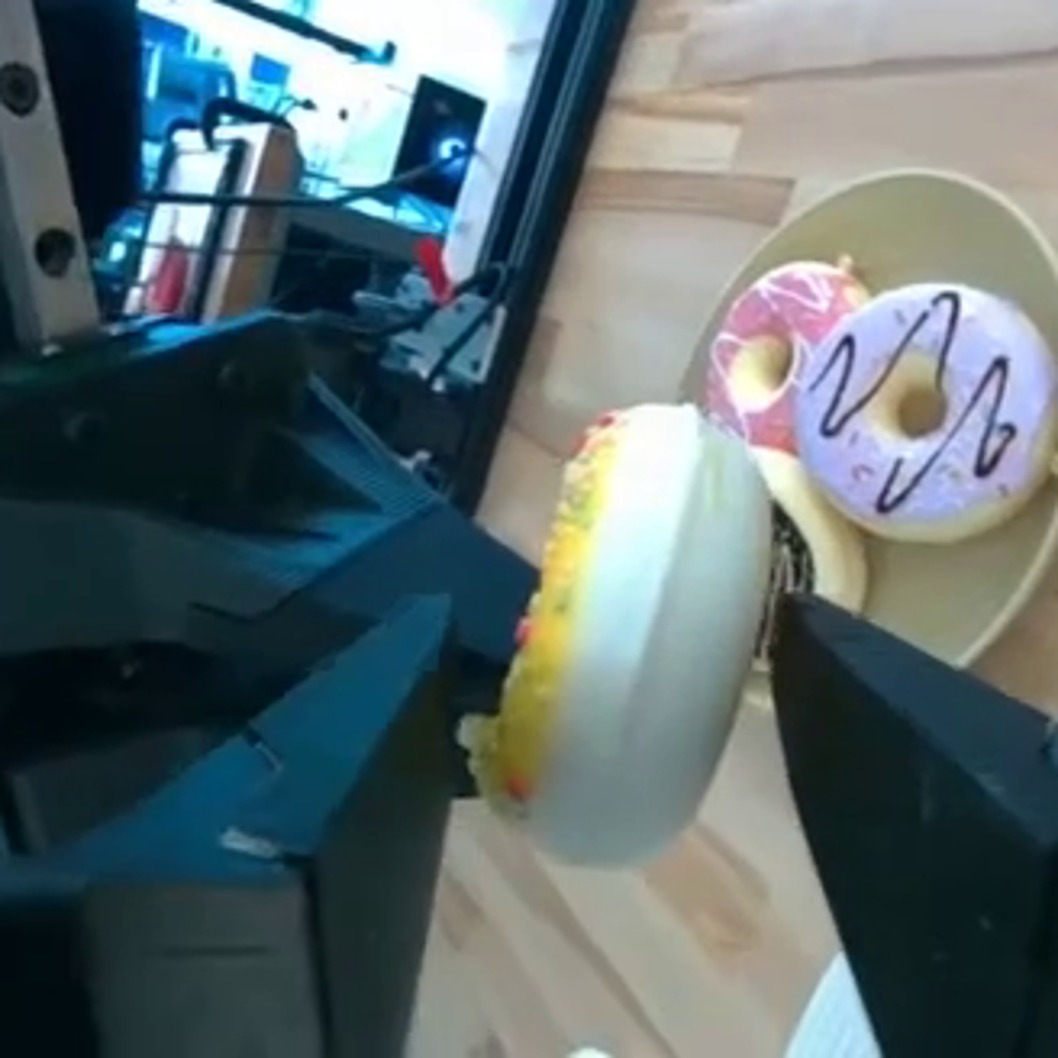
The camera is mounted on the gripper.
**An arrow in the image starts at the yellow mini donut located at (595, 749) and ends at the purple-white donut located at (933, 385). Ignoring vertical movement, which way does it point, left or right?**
Right.

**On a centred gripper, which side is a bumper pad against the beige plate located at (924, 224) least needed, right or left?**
Left.

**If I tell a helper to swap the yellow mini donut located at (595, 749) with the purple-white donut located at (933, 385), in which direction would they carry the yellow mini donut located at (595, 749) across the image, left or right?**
Right.

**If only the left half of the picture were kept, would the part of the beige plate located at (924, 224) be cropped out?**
Yes.

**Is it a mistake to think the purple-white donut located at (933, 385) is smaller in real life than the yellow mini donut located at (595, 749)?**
Yes.

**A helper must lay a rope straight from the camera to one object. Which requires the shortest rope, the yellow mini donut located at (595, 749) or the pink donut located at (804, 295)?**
The yellow mini donut.

